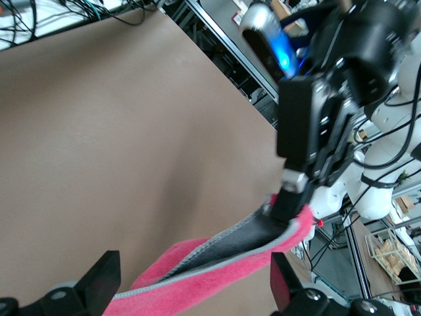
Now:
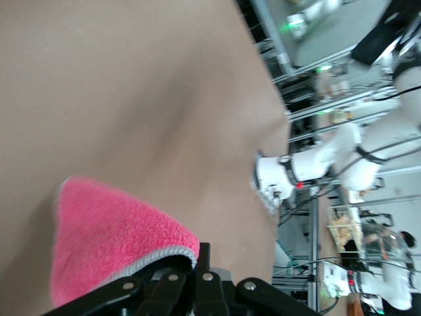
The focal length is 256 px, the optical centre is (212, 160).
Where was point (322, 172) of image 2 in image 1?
[337, 206]
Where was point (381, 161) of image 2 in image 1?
[390, 185]
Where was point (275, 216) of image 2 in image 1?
[304, 260]
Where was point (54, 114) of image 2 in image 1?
[68, 218]
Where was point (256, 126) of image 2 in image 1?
[263, 173]
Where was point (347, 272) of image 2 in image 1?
[410, 308]
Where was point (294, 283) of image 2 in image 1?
out of view
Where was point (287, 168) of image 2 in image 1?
hidden
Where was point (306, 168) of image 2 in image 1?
[321, 206]
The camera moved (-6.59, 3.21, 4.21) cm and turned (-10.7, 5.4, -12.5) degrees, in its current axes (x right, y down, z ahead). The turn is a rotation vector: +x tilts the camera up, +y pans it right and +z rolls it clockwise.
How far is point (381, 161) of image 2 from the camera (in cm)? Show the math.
In image 1: (390, 185)
Lens distortion: small
With the camera's turn undone = (390, 185) rotated by (10.7, -5.4, 12.5) degrees = (351, 170)
Shift in x = 351 − 381 = -30 px
Pixels from centre = 351 − 212 = 139 px
Depth = (focal length × move right − pixels from centre × move ahead) / shift = (256 × (-6.59) − 139 × 4.21) / (-30) = (-1687.04 − 585.19) / (-30) = -2272.23 / (-30) = 75.7 cm
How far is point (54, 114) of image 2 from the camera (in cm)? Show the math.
In image 1: (68, 218)
Lens distortion: small
With the camera's turn undone = (68, 218) rotated by (10.7, -5.4, 12.5) degrees = (32, 135)
Shift in x = 32 − 54 = -22 px
Pixels from centre = 32 − 212 = -180 px
Depth = (focal length × move right − pixels from centre × move ahead) / shift = (256 × (-6.59) − (-180) × 4.21) / (-22) = (-1687.04 − (-757.8)) / (-22) = -929.24 / (-22) = 42.2 cm
